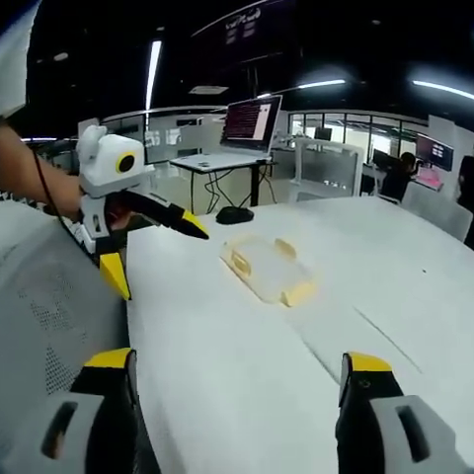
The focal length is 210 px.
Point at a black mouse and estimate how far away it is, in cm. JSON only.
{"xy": [230, 214], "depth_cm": 53.8}
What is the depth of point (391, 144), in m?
3.387
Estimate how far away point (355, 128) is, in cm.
386.3
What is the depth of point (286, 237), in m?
0.477
